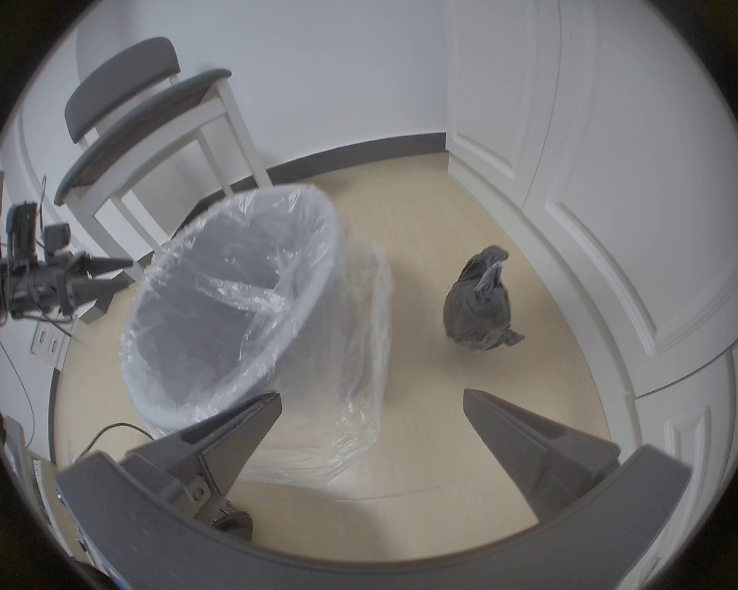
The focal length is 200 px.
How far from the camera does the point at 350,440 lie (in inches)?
9.86

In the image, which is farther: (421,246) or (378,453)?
(421,246)

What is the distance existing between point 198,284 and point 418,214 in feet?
1.65

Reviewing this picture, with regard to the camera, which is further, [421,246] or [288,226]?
[421,246]

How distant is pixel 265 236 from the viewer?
201 mm

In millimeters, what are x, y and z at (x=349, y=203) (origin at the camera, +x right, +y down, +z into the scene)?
(-60, -287, 585)

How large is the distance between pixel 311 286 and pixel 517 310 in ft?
1.24

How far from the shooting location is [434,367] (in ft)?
0.97

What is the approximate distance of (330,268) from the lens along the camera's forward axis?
4.17 inches

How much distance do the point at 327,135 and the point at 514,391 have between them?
0.94 m

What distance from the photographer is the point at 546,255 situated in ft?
1.02

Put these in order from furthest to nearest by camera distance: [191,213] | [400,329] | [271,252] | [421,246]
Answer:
[191,213], [421,246], [400,329], [271,252]

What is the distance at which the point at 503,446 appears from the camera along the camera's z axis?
0.186ft

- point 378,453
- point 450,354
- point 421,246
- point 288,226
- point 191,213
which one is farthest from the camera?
point 191,213

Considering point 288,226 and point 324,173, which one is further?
point 324,173

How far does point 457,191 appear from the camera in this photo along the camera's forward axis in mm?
552

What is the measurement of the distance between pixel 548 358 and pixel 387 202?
0.55 metres

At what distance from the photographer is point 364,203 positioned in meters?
0.57

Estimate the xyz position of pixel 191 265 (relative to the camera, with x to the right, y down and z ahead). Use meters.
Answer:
(-0.208, -0.036, 0.184)

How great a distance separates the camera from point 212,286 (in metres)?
0.20

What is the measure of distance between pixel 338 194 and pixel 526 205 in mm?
550

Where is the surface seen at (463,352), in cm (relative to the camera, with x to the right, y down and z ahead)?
(15.3, 9.0, 29.9)

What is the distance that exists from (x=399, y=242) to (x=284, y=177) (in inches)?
25.22
